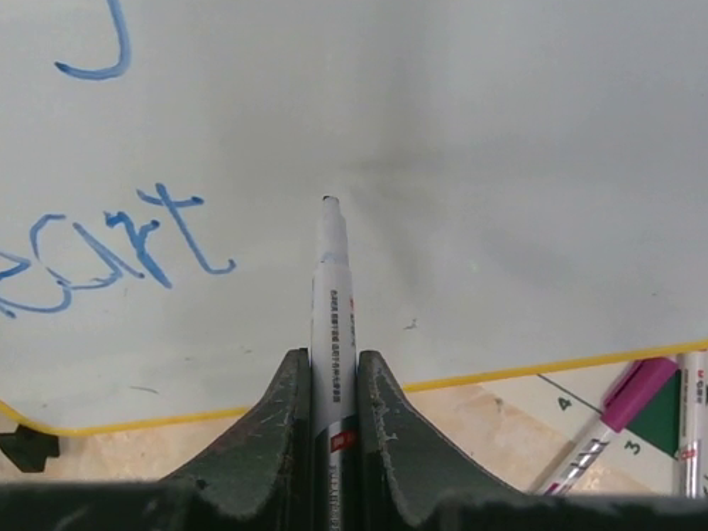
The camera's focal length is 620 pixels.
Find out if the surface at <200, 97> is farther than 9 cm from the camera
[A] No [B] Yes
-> B
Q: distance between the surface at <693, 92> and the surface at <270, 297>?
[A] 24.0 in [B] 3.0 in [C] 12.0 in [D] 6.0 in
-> D
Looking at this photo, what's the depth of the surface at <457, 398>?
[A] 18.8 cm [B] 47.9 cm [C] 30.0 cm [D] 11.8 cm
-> C
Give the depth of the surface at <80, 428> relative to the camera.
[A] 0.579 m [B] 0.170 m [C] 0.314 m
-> C
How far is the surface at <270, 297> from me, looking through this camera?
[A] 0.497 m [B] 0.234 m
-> B
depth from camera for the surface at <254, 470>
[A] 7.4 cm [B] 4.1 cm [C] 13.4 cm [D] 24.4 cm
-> A
